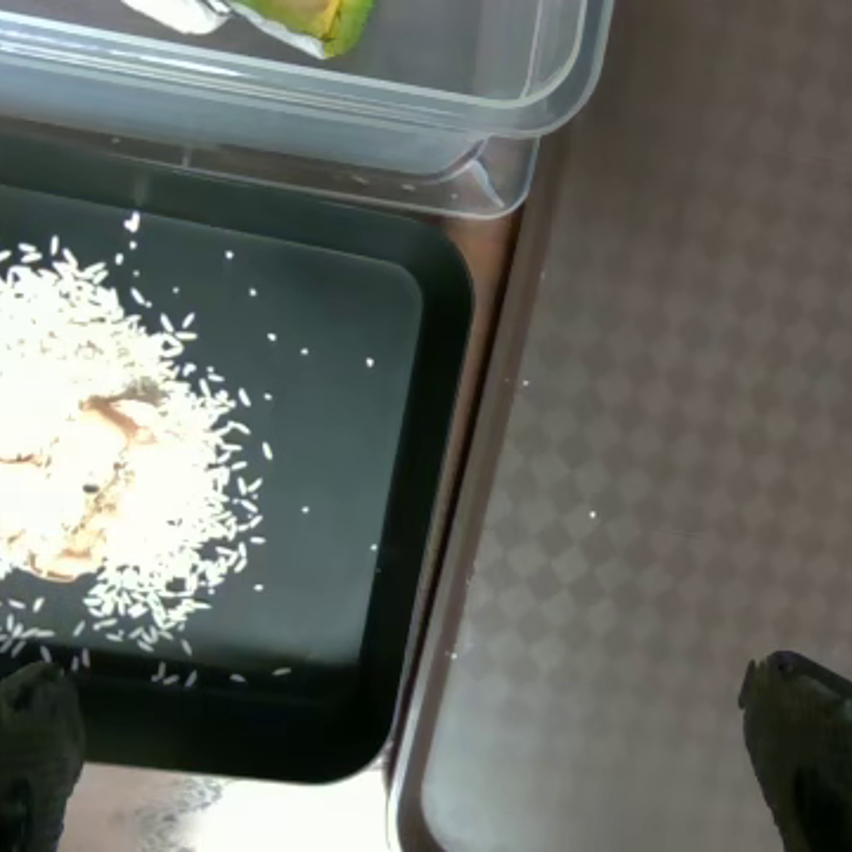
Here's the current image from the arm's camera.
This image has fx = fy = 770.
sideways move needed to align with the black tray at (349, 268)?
2.0 cm left

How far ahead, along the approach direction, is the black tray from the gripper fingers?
20.0 cm

